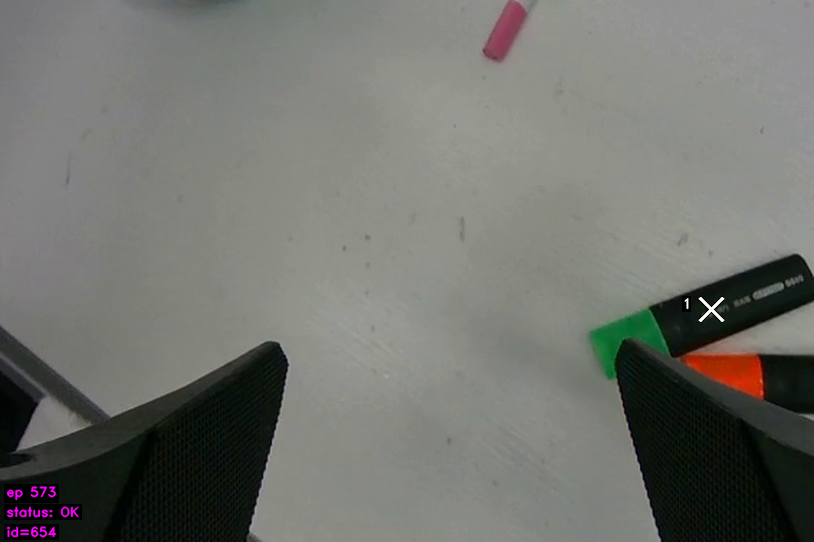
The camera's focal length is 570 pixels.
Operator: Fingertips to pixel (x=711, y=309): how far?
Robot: 16.6 cm
